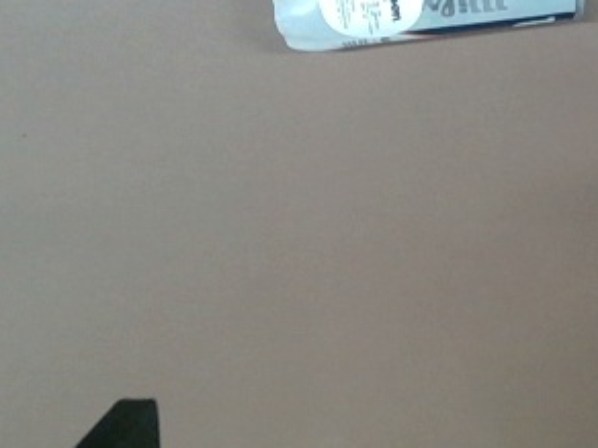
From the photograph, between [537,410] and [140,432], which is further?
[537,410]

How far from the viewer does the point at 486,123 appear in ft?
1.982

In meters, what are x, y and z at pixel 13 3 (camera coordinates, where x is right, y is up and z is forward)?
(-0.219, 0.173, 0.649)

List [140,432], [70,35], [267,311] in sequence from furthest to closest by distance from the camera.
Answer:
[267,311] → [70,35] → [140,432]

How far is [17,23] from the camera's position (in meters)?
0.654

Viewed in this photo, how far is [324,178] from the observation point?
644 millimetres

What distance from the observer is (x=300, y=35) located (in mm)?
553

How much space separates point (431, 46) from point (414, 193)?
11.9 cm

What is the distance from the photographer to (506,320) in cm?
65.1

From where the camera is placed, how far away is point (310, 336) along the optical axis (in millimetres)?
690

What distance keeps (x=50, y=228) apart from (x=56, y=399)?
0.159 meters

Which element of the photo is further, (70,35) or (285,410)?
(285,410)

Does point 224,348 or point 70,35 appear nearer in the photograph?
point 70,35

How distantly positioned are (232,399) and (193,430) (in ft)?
0.156

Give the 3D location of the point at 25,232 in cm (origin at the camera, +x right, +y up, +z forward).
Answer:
(-22.2, -0.5, 70.9)

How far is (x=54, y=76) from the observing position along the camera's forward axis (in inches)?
26.06

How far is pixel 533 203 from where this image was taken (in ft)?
2.020

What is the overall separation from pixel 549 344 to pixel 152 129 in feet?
1.212

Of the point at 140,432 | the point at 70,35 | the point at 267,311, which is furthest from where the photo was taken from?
the point at 267,311

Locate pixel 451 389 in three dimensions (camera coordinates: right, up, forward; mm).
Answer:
(131, -141, 680)

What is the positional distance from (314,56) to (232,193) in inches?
5.18

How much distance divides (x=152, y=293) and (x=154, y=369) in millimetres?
70

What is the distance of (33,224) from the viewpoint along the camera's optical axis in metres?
0.706
